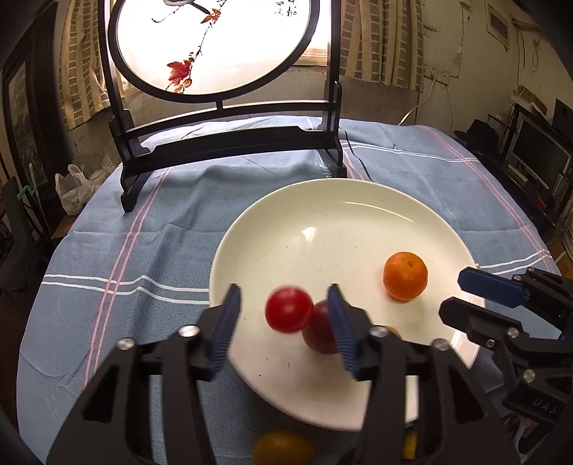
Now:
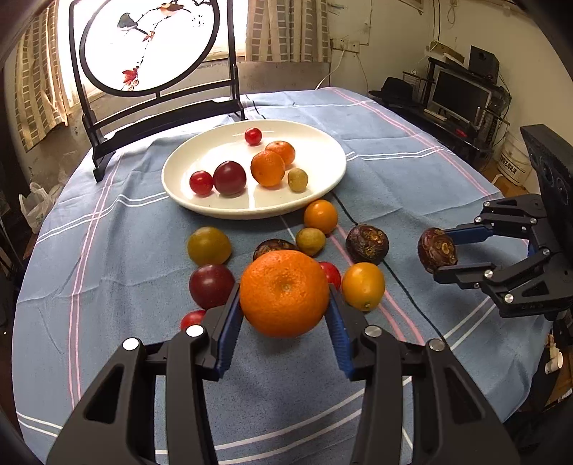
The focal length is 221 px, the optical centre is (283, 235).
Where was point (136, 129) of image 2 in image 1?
[185, 148]
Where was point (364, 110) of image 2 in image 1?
[472, 174]
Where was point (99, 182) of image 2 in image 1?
[126, 216]
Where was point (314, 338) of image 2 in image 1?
out of view
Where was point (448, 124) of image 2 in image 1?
[530, 187]
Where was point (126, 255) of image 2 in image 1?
[153, 397]
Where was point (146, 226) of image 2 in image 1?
hidden
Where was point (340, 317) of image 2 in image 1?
on the gripper
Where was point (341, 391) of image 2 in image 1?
out of view
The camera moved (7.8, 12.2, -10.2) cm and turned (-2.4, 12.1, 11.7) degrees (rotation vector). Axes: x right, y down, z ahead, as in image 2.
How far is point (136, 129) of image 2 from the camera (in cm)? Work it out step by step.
Match in image 1: (185, 148)
Lens distortion: too large to triangulate
Depth ≈ 36.3 cm
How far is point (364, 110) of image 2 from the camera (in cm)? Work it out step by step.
Match in image 1: (472, 174)
Lens distortion: too large to triangulate
Depth ≈ 51.5 cm
